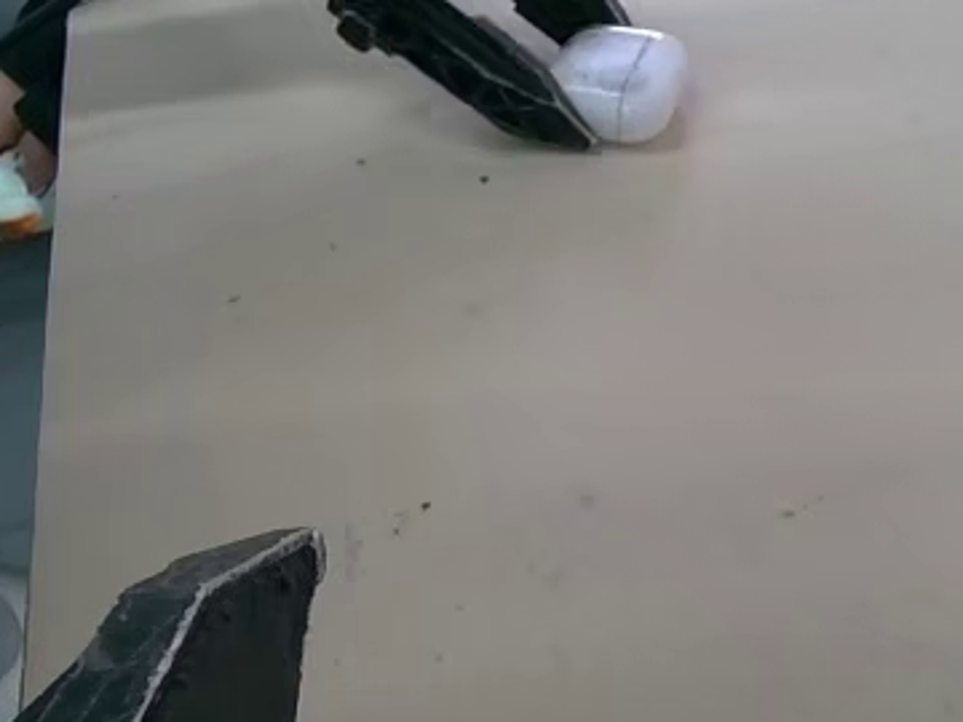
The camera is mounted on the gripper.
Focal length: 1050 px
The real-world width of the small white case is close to 4.1 cm.
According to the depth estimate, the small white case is 32.6 cm from the camera.
